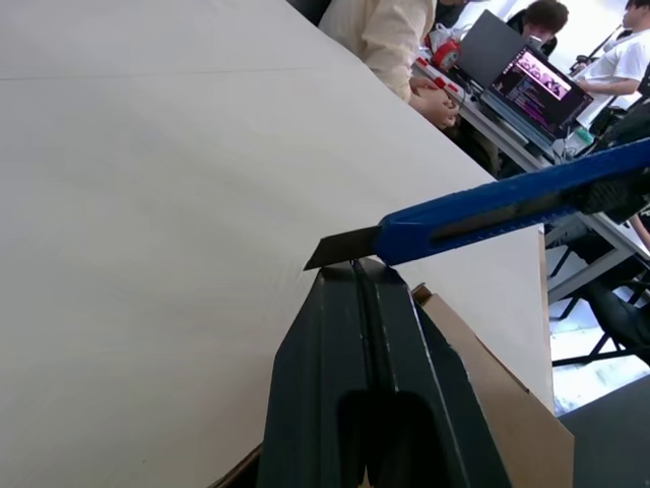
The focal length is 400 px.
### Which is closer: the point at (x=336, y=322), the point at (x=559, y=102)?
The point at (x=336, y=322)

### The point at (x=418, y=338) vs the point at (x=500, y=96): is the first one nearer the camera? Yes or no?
Yes

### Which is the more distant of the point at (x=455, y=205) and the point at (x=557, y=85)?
The point at (x=557, y=85)

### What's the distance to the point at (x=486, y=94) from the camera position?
114.2 centimetres

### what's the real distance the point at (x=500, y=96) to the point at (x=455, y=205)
126.0 centimetres

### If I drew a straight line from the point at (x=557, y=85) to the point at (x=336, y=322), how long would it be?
132.3 centimetres

